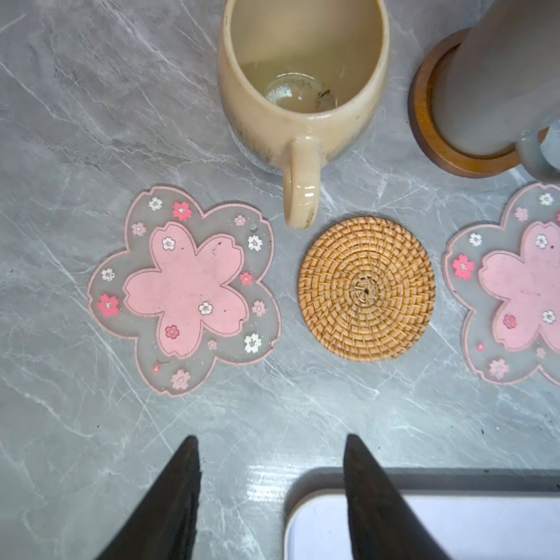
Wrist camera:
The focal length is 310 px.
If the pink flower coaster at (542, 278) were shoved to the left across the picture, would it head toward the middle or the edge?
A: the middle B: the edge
A
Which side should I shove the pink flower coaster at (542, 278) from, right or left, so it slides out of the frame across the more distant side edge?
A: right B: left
A
